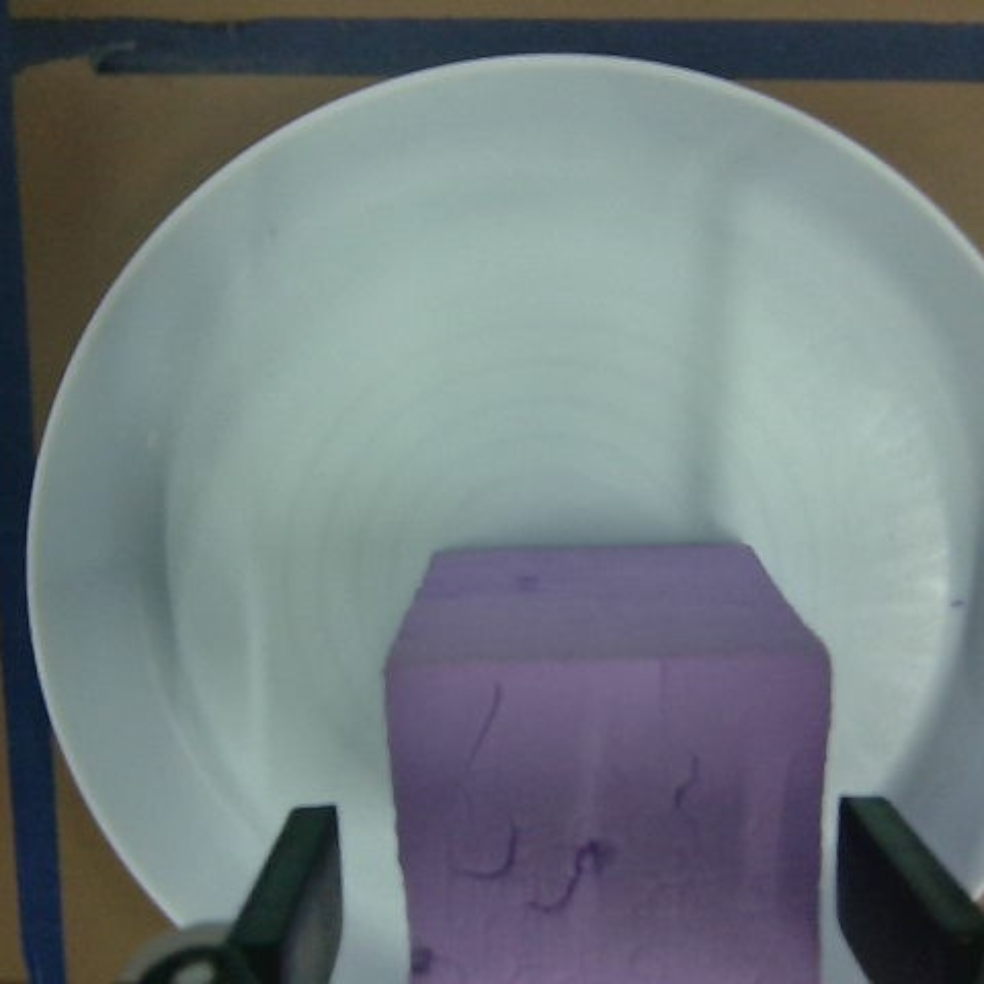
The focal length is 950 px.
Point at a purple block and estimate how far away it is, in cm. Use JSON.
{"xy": [611, 800], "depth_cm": 13.1}
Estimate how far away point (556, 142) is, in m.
0.171
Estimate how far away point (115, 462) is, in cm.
18.4
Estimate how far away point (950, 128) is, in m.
0.173
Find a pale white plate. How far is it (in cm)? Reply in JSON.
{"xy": [568, 349], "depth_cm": 18.1}
